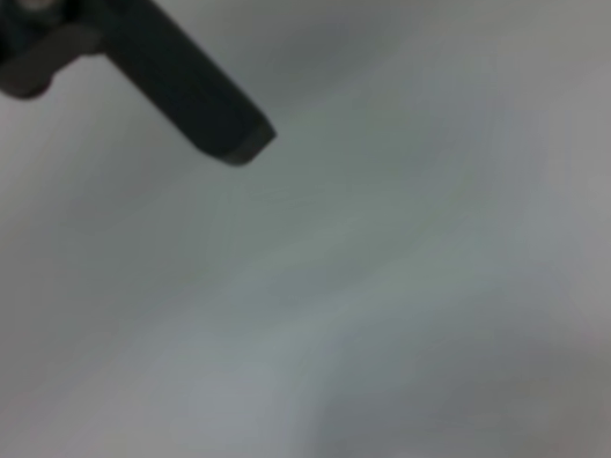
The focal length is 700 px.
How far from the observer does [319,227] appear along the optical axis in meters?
0.215

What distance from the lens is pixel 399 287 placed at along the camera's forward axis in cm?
20.8

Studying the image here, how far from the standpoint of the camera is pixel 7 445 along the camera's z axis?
0.729ft

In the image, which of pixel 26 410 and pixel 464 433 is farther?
pixel 26 410

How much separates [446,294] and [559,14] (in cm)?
9.2

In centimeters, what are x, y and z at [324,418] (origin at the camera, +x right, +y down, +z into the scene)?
(0.6, 5.6, 20.6)

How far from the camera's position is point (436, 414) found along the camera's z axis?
0.201 meters

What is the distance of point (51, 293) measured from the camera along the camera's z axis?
0.747 ft

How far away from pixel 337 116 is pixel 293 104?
0.58 inches

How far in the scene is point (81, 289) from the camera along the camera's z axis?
0.741 feet

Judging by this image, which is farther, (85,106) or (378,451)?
(85,106)

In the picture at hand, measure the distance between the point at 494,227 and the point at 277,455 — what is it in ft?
0.306

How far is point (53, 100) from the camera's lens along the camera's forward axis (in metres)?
0.238

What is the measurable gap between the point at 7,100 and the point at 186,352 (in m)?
0.105

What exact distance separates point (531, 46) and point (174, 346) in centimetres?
14.3

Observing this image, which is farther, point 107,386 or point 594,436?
point 107,386

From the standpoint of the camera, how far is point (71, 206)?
0.231 metres

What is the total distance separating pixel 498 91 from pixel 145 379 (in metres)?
0.139

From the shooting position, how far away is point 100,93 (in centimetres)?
23.6

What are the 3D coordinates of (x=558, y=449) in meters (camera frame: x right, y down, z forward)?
(0.071, 0.062, 0.193)

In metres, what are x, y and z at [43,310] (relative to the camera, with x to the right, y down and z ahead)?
(-0.083, 0.026, 0.227)
